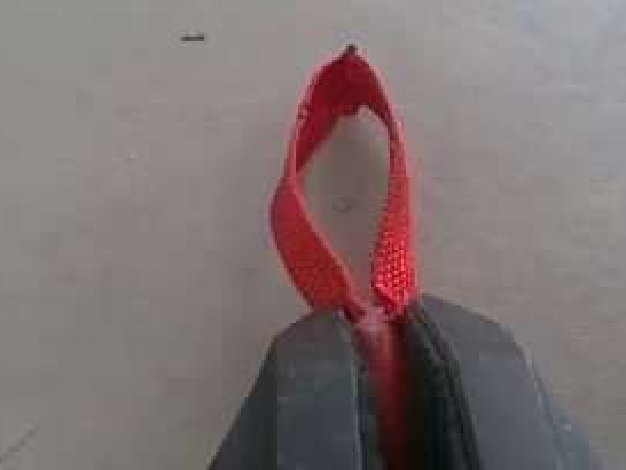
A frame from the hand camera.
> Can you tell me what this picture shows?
A loop of red woven strap stands upright between two dark gripper fingers, in front of a plain greyish surface with a few small marks.
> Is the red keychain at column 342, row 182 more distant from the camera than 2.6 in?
Yep.
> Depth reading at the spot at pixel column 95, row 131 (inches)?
5.5 in.
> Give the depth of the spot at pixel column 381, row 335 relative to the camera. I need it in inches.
3.5 in.
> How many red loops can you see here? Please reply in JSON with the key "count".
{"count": 1}
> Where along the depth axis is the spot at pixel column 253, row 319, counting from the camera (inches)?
4.5 in.
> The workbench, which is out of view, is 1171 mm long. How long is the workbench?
The workbench is 1171 mm long.
